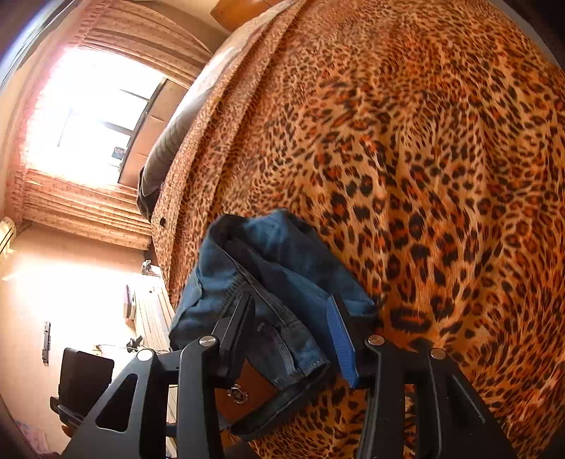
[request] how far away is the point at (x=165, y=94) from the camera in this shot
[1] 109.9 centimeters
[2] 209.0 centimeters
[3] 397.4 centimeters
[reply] [2]
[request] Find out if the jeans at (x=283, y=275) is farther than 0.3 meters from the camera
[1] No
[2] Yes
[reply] [1]
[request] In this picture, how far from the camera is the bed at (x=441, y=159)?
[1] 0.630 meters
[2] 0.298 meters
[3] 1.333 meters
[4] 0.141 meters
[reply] [4]
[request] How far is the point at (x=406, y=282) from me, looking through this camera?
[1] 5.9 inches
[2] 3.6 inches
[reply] [1]
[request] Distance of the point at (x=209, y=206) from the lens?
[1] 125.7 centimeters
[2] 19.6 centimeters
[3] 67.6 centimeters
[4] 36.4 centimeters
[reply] [4]
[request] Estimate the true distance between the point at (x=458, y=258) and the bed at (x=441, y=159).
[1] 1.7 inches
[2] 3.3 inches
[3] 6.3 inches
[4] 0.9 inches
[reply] [2]
